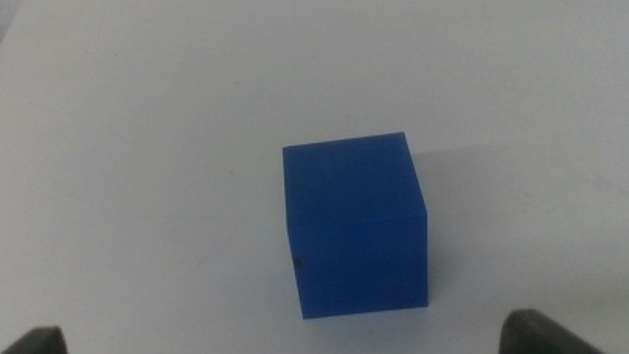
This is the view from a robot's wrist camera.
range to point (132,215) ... 33 centimeters
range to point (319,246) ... 24 centimeters
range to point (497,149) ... 34 centimeters
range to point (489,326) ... 26 centimeters
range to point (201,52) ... 45 centimeters
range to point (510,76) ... 39 centimeters
